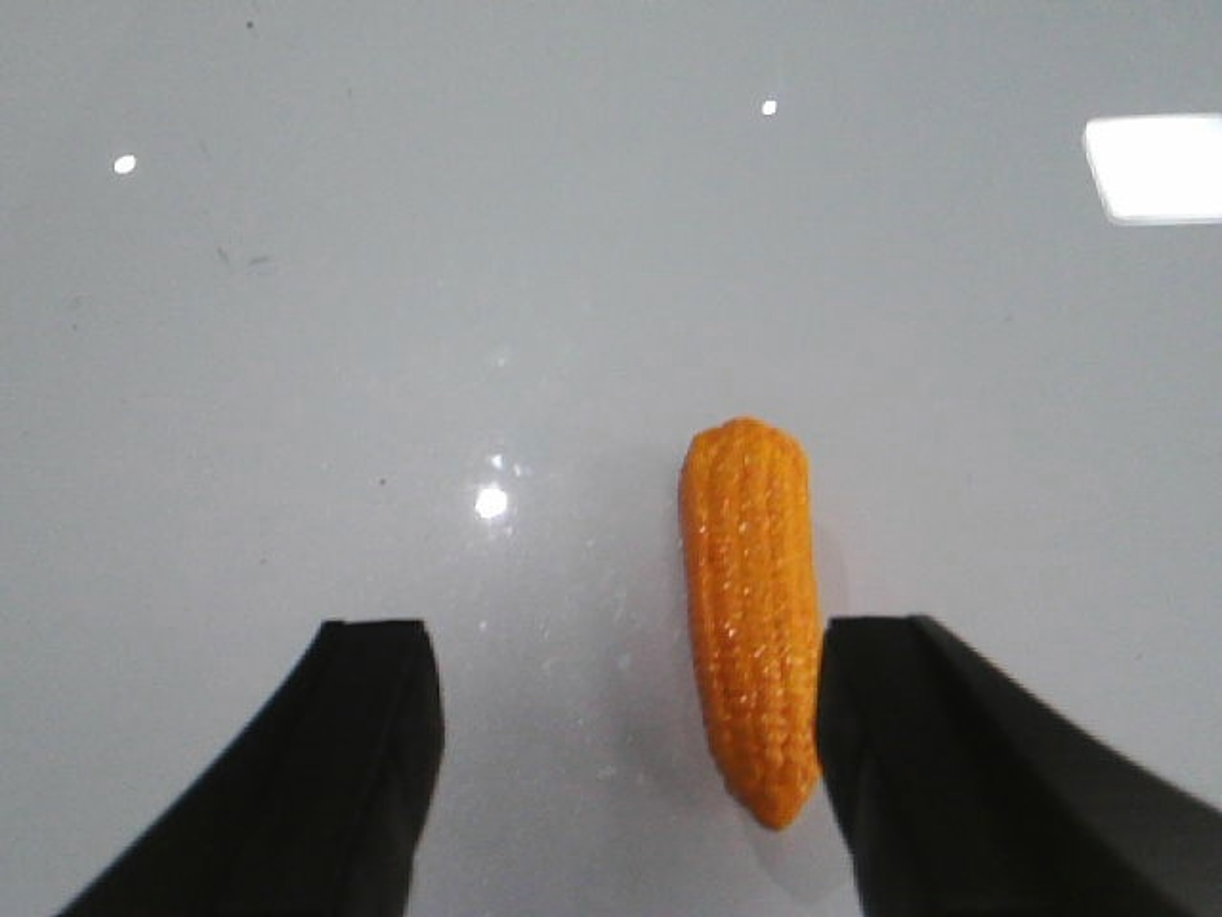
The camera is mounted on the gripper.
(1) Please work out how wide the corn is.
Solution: ~39 mm
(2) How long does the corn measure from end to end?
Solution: ~133 mm
